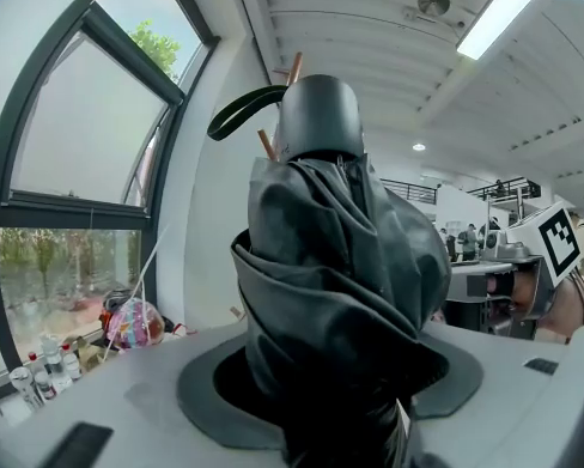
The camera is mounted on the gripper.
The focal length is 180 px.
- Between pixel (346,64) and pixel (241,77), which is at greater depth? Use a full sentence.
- Comparing pixel (346,64) with pixel (241,77), the object at greater depth is pixel (346,64).
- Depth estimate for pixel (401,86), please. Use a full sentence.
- In this image, the depth of pixel (401,86) is roughly 1.44 metres.
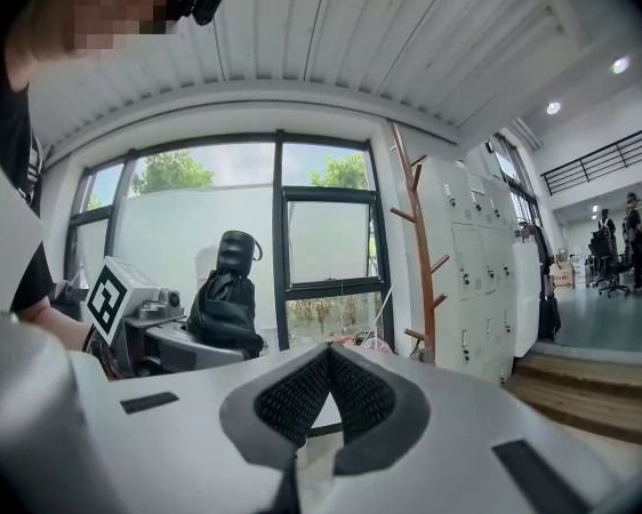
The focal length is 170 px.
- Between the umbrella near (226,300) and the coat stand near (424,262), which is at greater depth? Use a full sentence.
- Comparing the umbrella near (226,300) with the coat stand near (424,262), the object at greater depth is the coat stand.
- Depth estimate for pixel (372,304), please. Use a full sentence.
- In this image, the depth of pixel (372,304) is roughly 1.55 metres.
